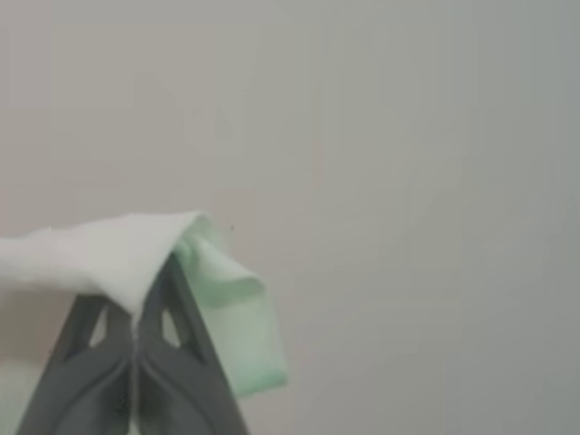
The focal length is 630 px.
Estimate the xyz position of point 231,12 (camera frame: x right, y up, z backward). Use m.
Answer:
(-0.032, 0.117, -0.359)

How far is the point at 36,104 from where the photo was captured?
1.086ft

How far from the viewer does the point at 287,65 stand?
1.214 feet

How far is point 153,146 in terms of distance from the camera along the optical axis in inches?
13.74

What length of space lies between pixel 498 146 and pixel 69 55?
0.25 meters

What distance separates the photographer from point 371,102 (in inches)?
15.09

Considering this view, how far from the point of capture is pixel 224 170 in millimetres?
371

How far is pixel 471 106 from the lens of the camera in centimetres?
39.0

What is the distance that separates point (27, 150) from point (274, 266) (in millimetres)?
162

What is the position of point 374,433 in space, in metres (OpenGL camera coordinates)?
(0.049, -0.132, -0.430)

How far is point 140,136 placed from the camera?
345 mm

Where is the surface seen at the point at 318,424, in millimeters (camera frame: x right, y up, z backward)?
(15, -127, -422)

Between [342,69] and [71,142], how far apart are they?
16.0cm

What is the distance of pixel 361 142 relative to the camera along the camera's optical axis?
39.0 cm

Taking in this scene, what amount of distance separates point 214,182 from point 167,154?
0.03 metres

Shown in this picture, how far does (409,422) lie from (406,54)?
0.736ft

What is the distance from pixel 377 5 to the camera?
37.0 centimetres

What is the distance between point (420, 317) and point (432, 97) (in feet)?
0.44
